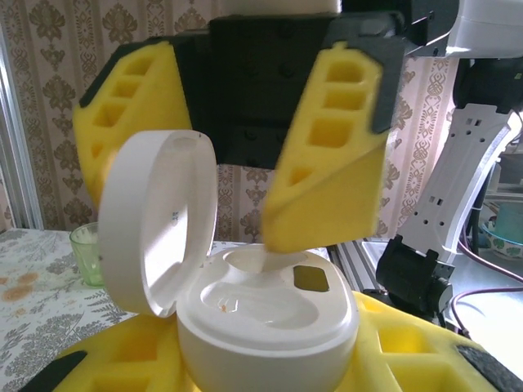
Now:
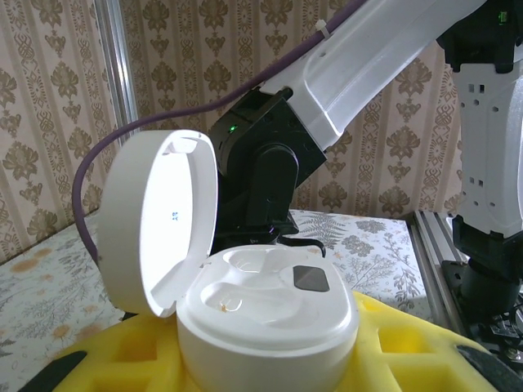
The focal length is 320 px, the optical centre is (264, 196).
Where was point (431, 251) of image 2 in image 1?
[351, 279]
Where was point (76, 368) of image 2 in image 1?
on the gripper
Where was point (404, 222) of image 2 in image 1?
[325, 249]
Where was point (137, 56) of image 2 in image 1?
[23, 67]
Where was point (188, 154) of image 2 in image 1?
moved
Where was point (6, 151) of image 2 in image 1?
out of view
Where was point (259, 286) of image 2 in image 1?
moved
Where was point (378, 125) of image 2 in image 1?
hidden
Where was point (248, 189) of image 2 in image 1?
hidden
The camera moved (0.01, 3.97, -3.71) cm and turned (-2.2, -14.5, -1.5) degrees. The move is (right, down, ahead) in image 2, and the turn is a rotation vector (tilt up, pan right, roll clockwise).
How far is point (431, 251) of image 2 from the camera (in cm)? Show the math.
Same point in image 1: (351, 279)
Lens distortion: small
Without the rotation = (351, 279) rotated by (2.2, 14.5, 1.5) degrees = (443, 278)
Parallax in y = 278 - 251 = 27 px
Pixels from centre = 278 - 196 = 82 px
Depth = (focal length × move down - pixels from centre × move ahead) / parallax = (320 × 3.97 - 82 × (-3.71)) / 27 = (1270.4 - (-304.22)) / 27 = 1574.62 / 27 = 58.3 cm
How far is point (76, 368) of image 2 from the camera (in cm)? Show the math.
Same point in image 1: it moves with the camera, so can't triangulate
Depth ≈ 5.5 cm
